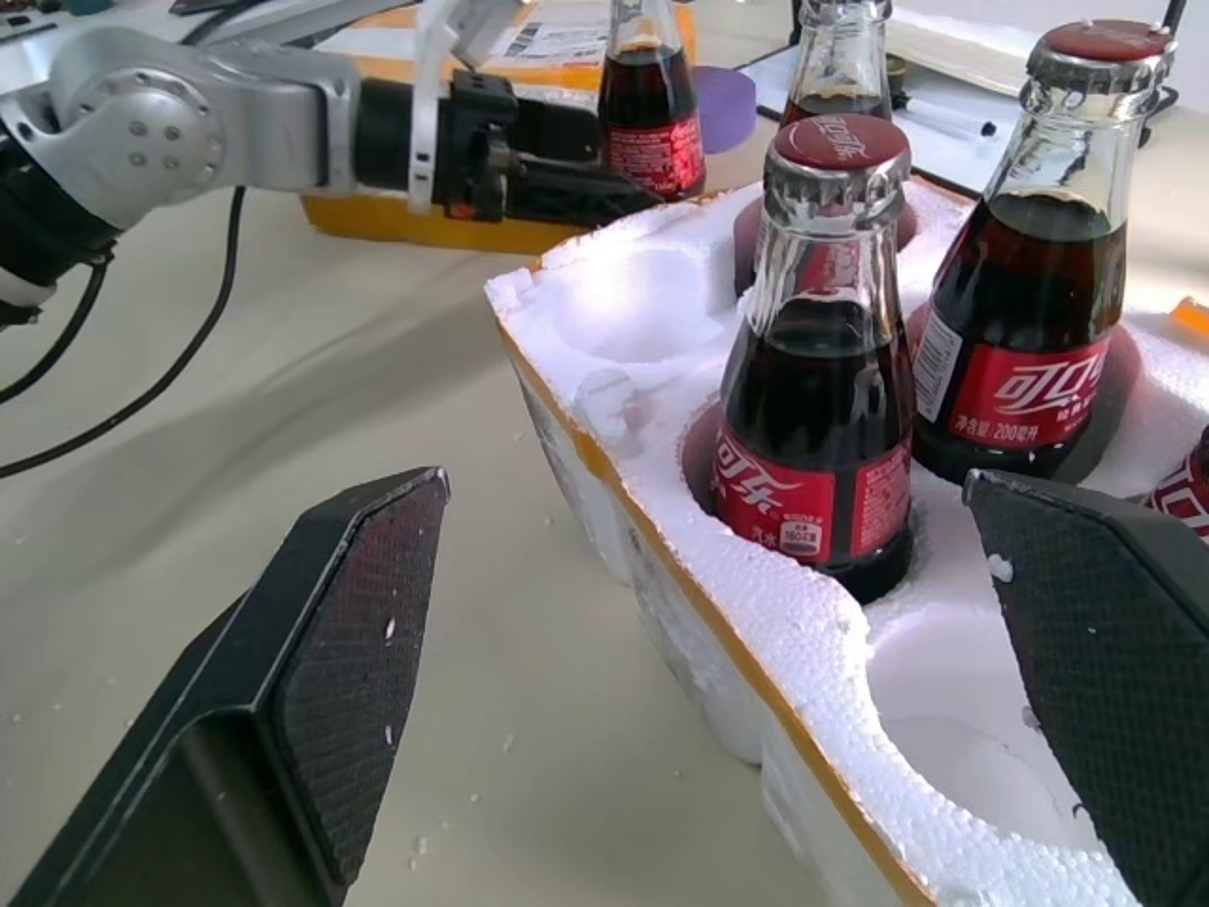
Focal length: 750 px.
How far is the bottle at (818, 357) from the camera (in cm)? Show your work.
Physical size ≈ 4.1 cm
Opposite edges: (729, 356), (907, 358)
Size in pixels = √((907 − 729)² + (358 − 356)²) = 178 px
Distance = focal length × physical size / size in pixels = 750 × 4.1 / 178 = 17.3 cm
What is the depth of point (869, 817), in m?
0.14
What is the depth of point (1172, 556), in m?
0.07
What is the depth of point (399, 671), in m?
0.08
